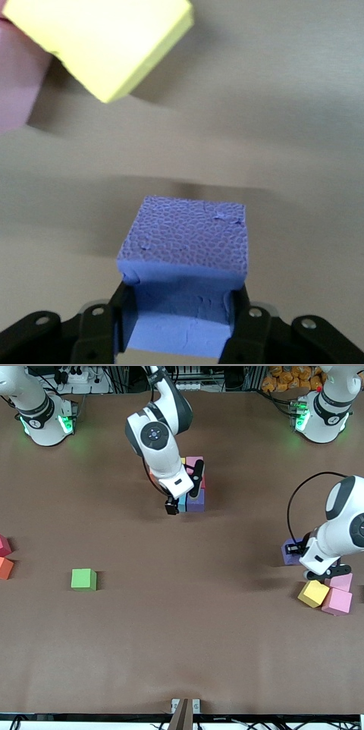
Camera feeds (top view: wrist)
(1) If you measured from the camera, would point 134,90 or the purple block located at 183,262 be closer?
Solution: purple block located at 183,262
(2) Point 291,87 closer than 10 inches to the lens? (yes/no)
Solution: Yes
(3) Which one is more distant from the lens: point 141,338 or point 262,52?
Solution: point 262,52
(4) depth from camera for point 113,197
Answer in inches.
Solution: 9
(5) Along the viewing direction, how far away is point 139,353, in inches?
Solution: 12
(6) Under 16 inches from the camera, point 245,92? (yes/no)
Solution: Yes
